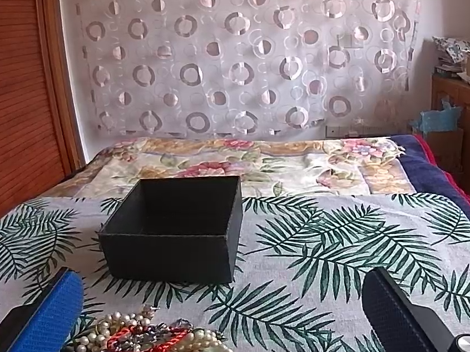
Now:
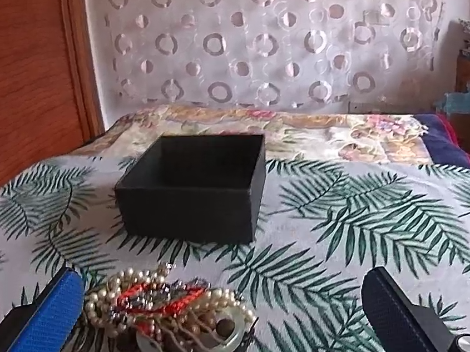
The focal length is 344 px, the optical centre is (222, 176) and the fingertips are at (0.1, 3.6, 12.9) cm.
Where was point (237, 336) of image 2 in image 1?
out of view
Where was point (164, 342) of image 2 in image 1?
out of view
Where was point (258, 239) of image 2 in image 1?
[236, 279]
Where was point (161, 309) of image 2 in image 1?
[149, 351]
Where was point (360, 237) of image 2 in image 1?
[334, 272]
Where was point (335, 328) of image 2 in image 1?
out of view
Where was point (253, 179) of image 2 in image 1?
[230, 223]
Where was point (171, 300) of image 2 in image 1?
[157, 342]
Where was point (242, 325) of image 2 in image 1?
out of view
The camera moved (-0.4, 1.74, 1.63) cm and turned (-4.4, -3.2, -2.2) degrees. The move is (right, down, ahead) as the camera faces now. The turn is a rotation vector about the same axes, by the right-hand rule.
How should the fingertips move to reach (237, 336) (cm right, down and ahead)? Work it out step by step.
In image 1: out of view, so can't triangulate
Estimated depth ≈ 19.2 cm
Right of the camera ≈ 0.9 cm
Down from the camera ≈ 9.7 cm
From the fingertips = (right, down, depth) - fingertips = (0.9, 9.7, 19.2) - (0.1, 3.6, 12.9) = (0.8, 6.1, 6.3) cm
If I closed now, would that point be between the fingertips? no
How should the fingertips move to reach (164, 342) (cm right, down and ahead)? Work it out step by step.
In image 1: out of view, so can't triangulate
Estimated depth ≈ 19.1 cm
Right of the camera ≈ -3.6 cm
Down from the camera ≈ 10.2 cm
From the fingertips = (right, down, depth) - fingertips = (-3.6, 10.2, 19.1) - (0.1, 3.6, 12.9) = (-3.7, 6.6, 6.2) cm
If I closed now, would that point be between the fingertips? no
